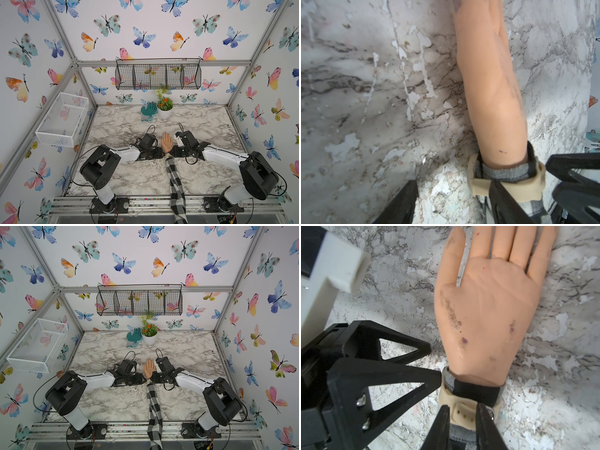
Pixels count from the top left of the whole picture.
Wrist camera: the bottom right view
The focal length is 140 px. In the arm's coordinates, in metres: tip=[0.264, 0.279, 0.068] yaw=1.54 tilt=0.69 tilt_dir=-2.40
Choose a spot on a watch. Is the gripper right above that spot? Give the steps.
Watch: at (463, 414)
Spot straight below the gripper: (466, 407)
Error right in the picture: about -0.002 m
Error up in the picture: about -0.005 m
Picture right, in the arm's axes = (cos(yaw), sin(yaw)) = (cos(1.54), sin(1.54)) = (0.031, 1.000)
Picture up, in the arm's axes = (-sin(yaw), cos(yaw)) = (-1.000, 0.031)
Move = error right * picture right + error up * picture up = -0.002 * (0.031, 1.000) + (-0.005) * (-1.000, 0.031) = (0.005, -0.002) m
New position = tip + move = (0.264, 0.279) + (0.005, -0.002) = (0.269, 0.277) m
Distance to move = sqrt(0.005^2 + (-0.002)^2) = 0.005 m
Lined up (within 0.02 m)? 0.005 < 0.02, so yes
